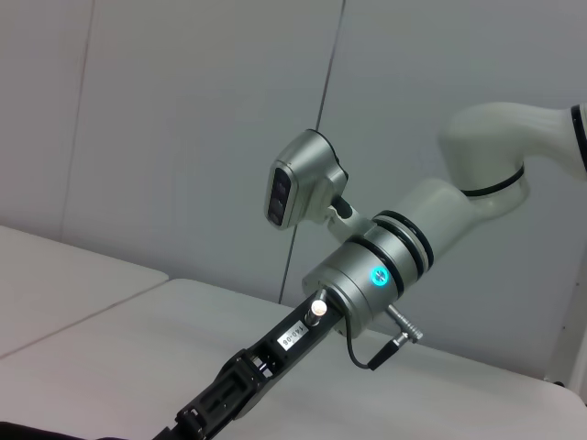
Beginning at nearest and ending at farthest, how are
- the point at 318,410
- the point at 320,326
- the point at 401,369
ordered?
the point at 320,326 < the point at 318,410 < the point at 401,369

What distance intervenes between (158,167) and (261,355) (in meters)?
0.527

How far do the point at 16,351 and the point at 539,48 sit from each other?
71.0 centimetres

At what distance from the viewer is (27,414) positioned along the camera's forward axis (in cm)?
43.6

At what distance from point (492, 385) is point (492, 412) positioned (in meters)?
0.084

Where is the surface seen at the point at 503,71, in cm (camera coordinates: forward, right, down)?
(74.8, 28.6, -20.2)

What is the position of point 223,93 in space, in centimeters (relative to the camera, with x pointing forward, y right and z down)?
(82.9, -9.5, -19.2)

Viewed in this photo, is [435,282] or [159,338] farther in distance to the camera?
[435,282]

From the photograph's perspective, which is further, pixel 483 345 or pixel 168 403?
pixel 483 345

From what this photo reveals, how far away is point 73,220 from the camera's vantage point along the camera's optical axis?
2.975ft

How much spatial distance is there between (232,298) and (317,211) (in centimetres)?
33.4

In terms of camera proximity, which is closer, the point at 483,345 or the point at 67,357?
the point at 67,357

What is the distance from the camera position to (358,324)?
0.427 meters

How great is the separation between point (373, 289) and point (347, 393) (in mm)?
197

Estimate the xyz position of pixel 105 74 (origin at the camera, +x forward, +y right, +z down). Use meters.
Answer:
(0.861, -0.277, -0.227)

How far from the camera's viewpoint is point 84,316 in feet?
2.098

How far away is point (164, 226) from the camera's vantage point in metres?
0.876

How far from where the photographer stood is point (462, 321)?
79.4 centimetres

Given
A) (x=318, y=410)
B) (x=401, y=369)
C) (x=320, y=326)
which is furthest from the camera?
(x=401, y=369)

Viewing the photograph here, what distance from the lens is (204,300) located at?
2.558 feet

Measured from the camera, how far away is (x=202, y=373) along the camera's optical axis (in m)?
0.561

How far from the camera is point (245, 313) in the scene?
763 mm

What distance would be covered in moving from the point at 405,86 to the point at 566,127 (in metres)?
0.344
